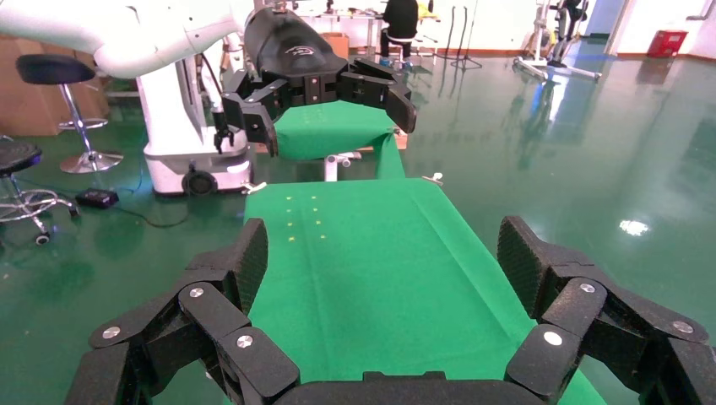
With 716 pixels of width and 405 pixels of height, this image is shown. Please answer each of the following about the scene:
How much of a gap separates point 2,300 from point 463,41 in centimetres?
580.3

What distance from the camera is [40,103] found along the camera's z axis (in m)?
3.270

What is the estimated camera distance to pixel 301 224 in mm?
1004

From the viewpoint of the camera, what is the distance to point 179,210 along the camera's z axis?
2.377m

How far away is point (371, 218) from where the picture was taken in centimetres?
102.2

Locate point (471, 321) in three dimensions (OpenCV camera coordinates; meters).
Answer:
(0.217, 0.223, 0.717)

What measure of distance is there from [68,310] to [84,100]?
280.1cm

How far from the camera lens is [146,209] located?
93.58 inches

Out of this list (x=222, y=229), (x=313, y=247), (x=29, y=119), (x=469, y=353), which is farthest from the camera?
(x=29, y=119)

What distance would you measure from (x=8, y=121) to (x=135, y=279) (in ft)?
9.079

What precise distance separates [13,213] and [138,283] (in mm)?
1210

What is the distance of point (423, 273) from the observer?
83.4 centimetres

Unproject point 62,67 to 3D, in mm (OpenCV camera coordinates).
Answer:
(-2181, -1018, 2672)

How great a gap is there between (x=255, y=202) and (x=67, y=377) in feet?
3.626

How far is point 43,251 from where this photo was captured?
203.1 centimetres

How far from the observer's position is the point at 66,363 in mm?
1460

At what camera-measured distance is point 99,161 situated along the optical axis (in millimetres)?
2904

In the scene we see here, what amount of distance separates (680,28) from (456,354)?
734.6cm

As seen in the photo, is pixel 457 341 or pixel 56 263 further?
pixel 56 263

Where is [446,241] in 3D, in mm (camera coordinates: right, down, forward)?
(216, 88, 928)

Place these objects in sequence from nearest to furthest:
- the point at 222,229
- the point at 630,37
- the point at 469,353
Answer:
the point at 469,353 < the point at 222,229 < the point at 630,37

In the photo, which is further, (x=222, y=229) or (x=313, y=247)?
(x=222, y=229)

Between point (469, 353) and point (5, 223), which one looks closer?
point (469, 353)
